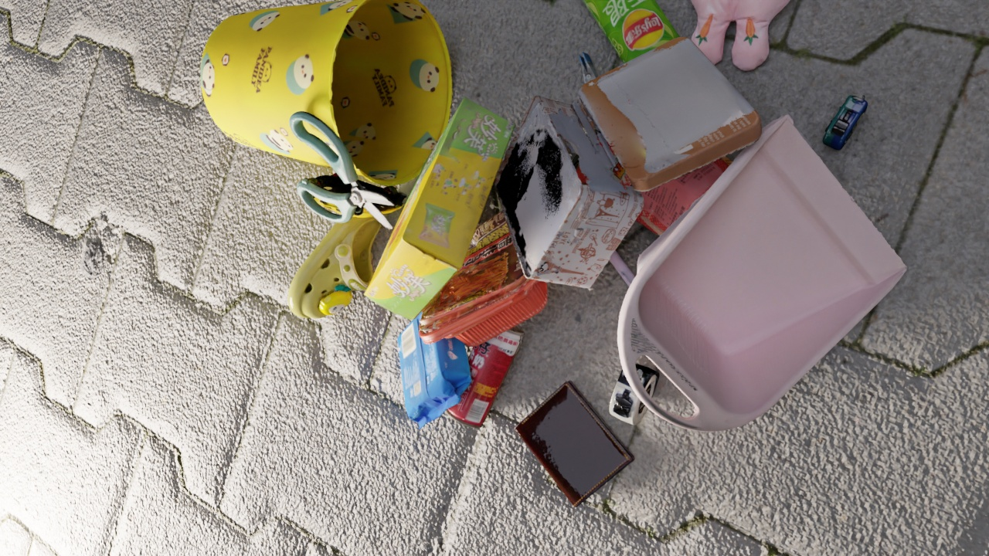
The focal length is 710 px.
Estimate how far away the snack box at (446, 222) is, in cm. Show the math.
Endpoints: (488, 110), (397, 315)
Actual size ≈ 25.5 cm
Apparent size = √((488 - 397)² + (315 - 110)²) = 224 px
Depth = focal length × actual size / apparent size = 710 × 25.5 / 224 = 80.8 cm
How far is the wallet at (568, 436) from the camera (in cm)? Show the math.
Endpoints: (540, 405), (605, 484)
Actual size ≈ 12.4 cm
Apparent size = √((605 - 540)² + (484 - 405)²) = 102 px
Depth = focal length × actual size / apparent size = 710 × 12.4 / 102 = 86.3 cm
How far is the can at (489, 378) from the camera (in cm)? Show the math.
Endpoints: (506, 330), (464, 423)
Actual size ≈ 12.8 cm
Apparent size = √((506 - 464)² + (423 - 330)²) = 102 px
Depth = focal length × actual size / apparent size = 710 × 12.8 / 102 = 89.1 cm
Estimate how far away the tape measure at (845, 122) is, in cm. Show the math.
Endpoints: (860, 97), (830, 147)
Actual size ≈ 6.1 cm
Apparent size = √((860 - 830)² + (147 - 97)²) = 58 px
Depth = focal length × actual size / apparent size = 710 × 6.1 / 58 = 74.7 cm
